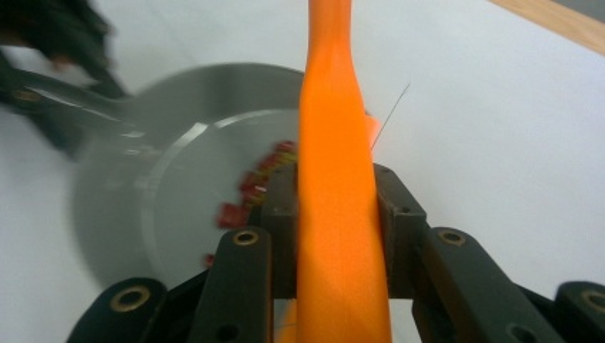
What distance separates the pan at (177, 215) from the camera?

190 mm

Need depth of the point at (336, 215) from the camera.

84 mm

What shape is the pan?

The pan is round.

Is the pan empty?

No, it has small red pieces in it.

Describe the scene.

A dark gripper holds a bright orange handle upright in the middle of the view. Behind it, a grey pan with small red pieces in it sits on a white surface. Another dark mechanical part is blurred at the upper left, near the pan's handle.

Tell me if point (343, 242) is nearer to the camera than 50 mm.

Nope

